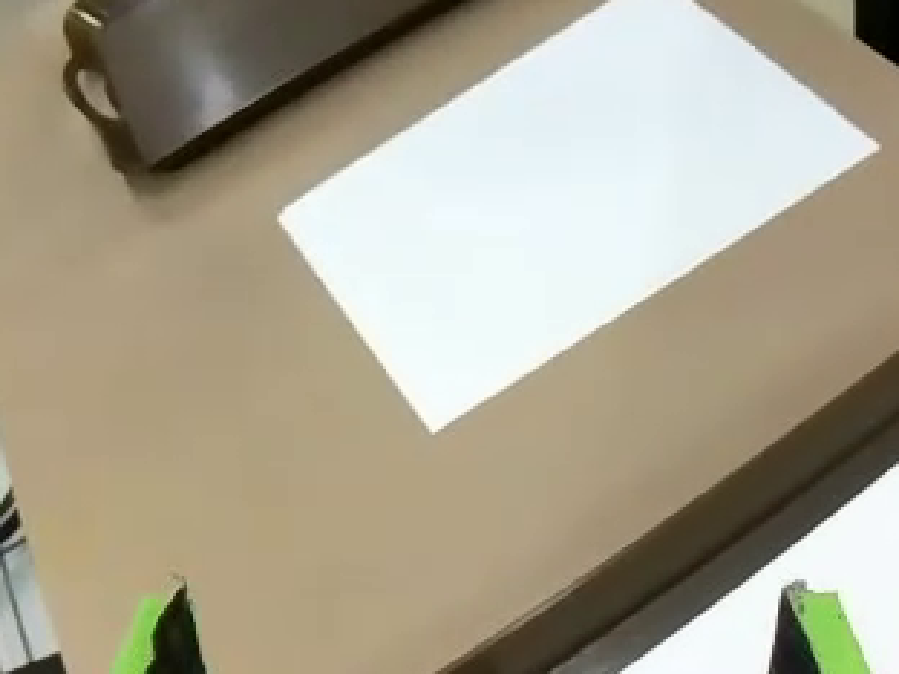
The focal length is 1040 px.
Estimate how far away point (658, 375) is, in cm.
52.3
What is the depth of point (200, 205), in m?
0.695
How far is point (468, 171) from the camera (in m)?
0.644
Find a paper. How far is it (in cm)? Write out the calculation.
Location: (629, 148)
Endpoints: (353, 324), (769, 60)
Size in pixels = sqrt((769 - 353)^2 + (324 - 60)^2) = 493 px
Real size ≈ 30.7 cm
Distance from the camera = focal length * real size / size in pixels = 1040 * 30.7 / 493 = 64.8 cm
